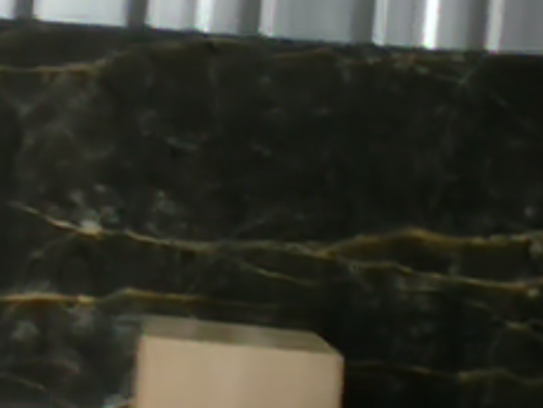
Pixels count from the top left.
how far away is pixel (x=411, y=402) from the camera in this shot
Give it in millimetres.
381 mm.
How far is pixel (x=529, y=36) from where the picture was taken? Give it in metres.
0.386 m.
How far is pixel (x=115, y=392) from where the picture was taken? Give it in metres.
0.371 m.
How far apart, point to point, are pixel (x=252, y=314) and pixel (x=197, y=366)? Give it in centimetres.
6.5 cm.
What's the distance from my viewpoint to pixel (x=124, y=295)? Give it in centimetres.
37.2 cm.
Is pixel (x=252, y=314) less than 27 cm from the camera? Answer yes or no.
No.
